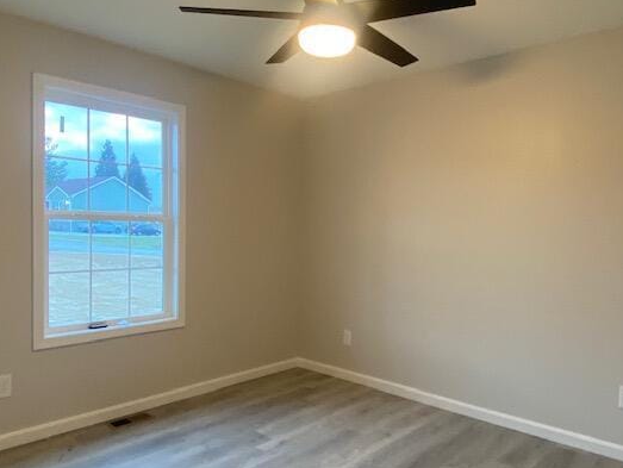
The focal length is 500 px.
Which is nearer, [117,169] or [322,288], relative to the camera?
[117,169]

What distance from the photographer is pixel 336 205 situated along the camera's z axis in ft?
13.9

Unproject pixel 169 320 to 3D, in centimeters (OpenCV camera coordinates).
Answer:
(-101, 62, 354)

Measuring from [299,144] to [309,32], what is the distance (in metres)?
2.23

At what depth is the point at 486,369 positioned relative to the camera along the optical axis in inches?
131

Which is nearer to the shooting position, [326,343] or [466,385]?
[466,385]

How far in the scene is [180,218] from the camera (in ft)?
11.7

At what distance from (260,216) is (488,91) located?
6.50 feet

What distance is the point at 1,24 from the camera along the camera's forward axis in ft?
8.99

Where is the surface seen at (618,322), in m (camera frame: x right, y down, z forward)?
(1.74, 0.50, 2.78)

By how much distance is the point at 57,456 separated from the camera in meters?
2.67

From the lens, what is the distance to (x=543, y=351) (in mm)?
3065

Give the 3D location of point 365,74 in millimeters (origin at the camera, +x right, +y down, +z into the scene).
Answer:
(402, -1195, 3739)

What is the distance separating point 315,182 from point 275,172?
0.37m

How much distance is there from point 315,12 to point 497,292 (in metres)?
2.14

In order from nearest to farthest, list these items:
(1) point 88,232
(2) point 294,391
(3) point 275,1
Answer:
(3) point 275,1 < (1) point 88,232 < (2) point 294,391

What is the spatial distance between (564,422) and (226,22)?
309cm

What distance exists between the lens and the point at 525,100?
10.3 ft

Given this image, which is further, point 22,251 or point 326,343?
point 326,343

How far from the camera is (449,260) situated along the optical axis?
3504 millimetres

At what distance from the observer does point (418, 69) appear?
3609 mm

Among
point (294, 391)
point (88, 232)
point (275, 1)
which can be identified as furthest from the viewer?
point (294, 391)

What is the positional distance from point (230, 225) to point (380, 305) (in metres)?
1.34
